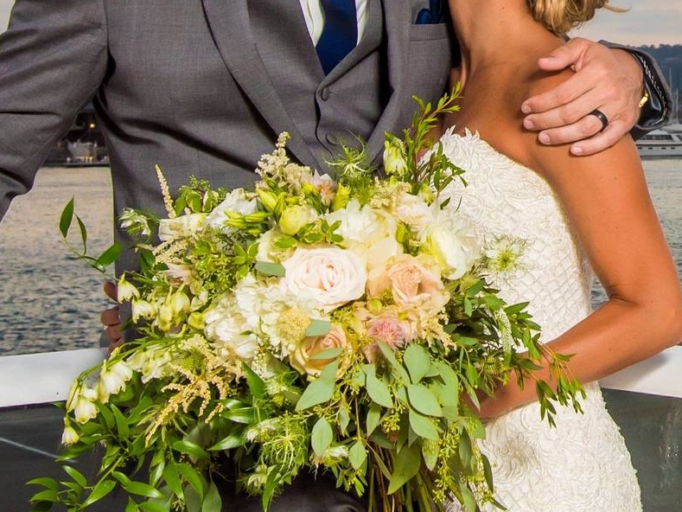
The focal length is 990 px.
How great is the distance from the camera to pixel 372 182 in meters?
1.17

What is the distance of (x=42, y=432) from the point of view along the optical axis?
16.4 ft

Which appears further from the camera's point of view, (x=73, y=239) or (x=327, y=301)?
(x=73, y=239)

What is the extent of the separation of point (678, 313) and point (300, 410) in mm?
736

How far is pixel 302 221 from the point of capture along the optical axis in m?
1.09

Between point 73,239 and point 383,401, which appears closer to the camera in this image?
point 383,401

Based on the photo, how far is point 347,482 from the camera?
1123 millimetres

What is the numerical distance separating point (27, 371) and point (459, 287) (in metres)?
0.88

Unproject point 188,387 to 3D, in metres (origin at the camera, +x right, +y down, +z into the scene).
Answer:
(-0.16, 0.14, 1.07)

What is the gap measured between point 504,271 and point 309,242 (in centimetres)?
23

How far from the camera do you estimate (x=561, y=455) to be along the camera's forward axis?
157cm

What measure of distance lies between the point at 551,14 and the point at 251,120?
574mm

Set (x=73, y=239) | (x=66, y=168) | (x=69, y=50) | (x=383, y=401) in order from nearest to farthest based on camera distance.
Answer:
1. (x=383, y=401)
2. (x=69, y=50)
3. (x=73, y=239)
4. (x=66, y=168)

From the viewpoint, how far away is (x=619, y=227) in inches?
58.5

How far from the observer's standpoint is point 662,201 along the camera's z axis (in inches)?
924

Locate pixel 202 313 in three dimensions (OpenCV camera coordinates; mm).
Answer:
(-157, 65, 1121)

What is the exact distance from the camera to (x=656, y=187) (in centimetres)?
2579

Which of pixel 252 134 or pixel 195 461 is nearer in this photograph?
pixel 195 461

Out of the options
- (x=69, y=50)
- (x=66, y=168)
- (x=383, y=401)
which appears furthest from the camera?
(x=66, y=168)

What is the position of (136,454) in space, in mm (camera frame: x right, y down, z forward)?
(-228, 221, 1103)

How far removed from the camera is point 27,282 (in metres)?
20.2

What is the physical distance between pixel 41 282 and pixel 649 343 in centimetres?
2089

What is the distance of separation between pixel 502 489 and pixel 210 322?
685 mm
